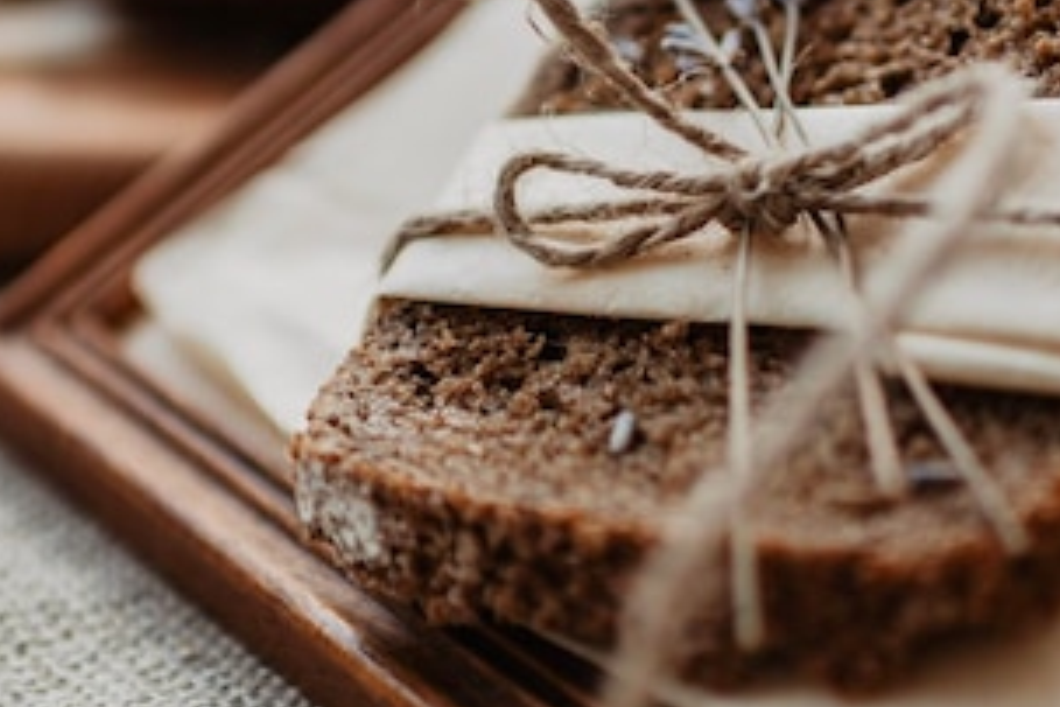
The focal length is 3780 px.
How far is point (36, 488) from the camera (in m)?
0.492
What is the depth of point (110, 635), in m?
0.455
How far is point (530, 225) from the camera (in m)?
0.423
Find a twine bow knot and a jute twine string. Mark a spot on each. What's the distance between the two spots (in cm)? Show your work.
Twine bow knot: pixel (704, 190), depth ≈ 41.1 cm
Jute twine string: pixel (743, 211), depth ≈ 40.8 cm
Gap across the image ≈ 0.5 cm
Depth gap = 41.1 - 40.8 = 0.3 cm
Total distance = sqrt(gap across the image^2 + depth gap^2) = sqrt(0.5^2 + 0.3^2) = 0.6 cm
